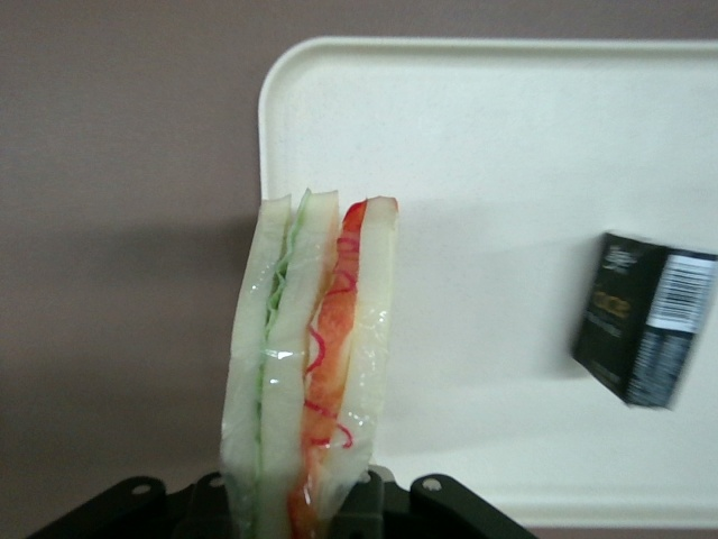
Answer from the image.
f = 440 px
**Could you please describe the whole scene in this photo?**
A black gripper at the bottom edge is holding a clear-wrapped sandwich with pale bread and green and red fillings. Behind it, a cream tray with rounded corners rests on a plain brownish-grey surface. A small dark box with a barcode label sits on the tray towards the right.

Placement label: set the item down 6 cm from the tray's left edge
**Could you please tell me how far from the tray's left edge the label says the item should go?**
The label says the item should go 6 cm from the tray's left edge.

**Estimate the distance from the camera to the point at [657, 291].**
roughly 185 mm

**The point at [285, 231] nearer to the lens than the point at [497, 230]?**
yes

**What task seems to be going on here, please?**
The gripper seems to be picking up or placing a wrapped sandwich at the tray.

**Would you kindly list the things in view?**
Wrapped sandwich, cream tray, small dark box, black gripper

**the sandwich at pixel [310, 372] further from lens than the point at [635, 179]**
no

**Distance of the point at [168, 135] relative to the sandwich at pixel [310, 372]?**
roughly 173 mm

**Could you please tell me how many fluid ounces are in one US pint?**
16 US fluid ounces

